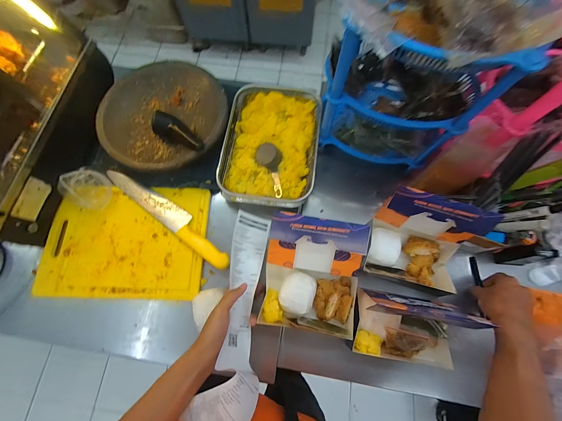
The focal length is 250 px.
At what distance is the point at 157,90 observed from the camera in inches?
23.87

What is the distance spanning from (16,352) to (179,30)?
1.91 m

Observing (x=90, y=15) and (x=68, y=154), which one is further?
(x=90, y=15)

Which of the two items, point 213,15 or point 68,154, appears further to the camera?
point 213,15

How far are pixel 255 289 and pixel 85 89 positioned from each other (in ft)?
1.90

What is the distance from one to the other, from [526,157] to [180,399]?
2.069ft

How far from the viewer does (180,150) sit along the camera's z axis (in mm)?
550

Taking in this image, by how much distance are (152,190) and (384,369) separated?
2.127 feet

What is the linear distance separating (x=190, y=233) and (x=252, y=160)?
8.35 inches

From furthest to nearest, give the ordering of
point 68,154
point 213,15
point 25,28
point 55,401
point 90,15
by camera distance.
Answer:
point 90,15, point 213,15, point 55,401, point 68,154, point 25,28

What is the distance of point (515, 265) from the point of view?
1.722ft

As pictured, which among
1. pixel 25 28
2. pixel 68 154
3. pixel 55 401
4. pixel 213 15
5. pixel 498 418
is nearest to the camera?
pixel 498 418

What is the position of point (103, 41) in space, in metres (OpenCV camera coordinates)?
(-1.074, -1.019, 1.515)

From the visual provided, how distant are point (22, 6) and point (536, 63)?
79.3 cm

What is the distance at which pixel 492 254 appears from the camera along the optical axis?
0.54 m

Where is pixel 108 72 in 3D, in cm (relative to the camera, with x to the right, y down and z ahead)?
(-42.6, -34.1, 61.8)

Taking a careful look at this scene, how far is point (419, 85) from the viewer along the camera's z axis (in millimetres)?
453

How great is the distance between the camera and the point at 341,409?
1.16 meters

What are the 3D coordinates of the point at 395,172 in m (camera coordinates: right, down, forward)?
(0.273, -0.091, 0.600)

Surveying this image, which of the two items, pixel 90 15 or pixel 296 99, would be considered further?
pixel 90 15

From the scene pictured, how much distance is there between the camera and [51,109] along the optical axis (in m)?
0.50

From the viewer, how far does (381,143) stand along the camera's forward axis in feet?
1.95

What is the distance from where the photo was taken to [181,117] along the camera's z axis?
591mm
